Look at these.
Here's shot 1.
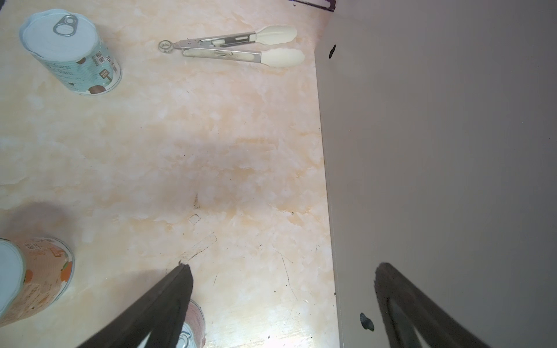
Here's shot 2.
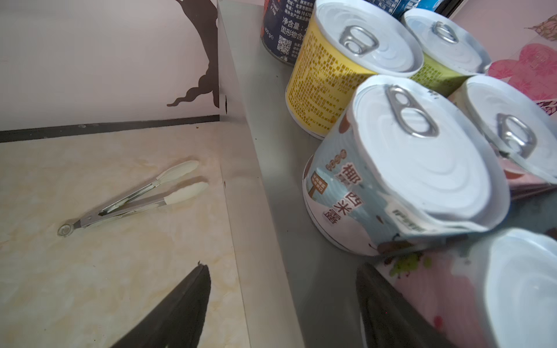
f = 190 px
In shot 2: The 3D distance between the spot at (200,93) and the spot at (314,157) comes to 20.0 inches.
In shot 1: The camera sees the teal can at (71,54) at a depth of 9.2 inches.
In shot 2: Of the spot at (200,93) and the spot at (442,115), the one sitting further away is the spot at (200,93).
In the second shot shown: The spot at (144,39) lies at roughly 15.2 inches from the camera.
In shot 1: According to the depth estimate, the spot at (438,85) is 6.4 inches from the camera.
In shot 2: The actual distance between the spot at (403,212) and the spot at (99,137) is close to 23.9 inches.
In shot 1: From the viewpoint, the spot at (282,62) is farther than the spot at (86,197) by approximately 5.6 inches.
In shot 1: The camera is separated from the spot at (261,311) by 10.0 inches.
